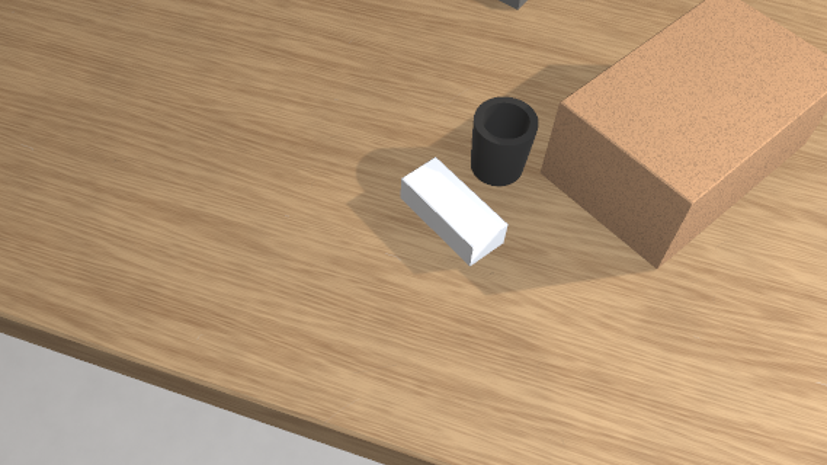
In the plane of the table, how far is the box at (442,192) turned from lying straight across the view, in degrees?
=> 50
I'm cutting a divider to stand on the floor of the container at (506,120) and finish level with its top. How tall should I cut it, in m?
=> 0.04
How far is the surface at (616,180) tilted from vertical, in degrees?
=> 0
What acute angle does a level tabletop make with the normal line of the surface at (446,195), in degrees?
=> 90
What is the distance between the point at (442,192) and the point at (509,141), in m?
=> 0.05
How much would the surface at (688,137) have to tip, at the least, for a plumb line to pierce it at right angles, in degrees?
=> 0
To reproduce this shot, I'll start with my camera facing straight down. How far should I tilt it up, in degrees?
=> 35
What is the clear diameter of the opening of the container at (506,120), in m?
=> 0.03
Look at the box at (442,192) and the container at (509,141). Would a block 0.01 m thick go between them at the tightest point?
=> yes
